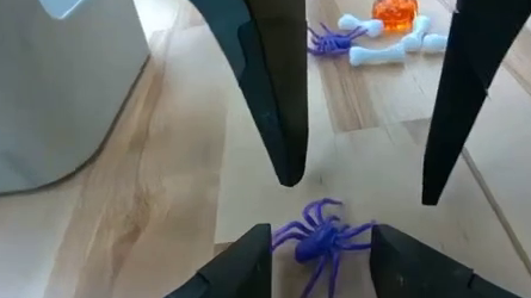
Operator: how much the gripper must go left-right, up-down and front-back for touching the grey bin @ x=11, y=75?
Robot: 10.2 centimeters to the left, 4.3 centimeters up and 3.3 centimeters forward
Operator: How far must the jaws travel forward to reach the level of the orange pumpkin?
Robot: 11.7 centimeters
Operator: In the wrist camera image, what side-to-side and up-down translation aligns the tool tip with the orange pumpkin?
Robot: 4.4 centimeters to the right and 6.7 centimeters up
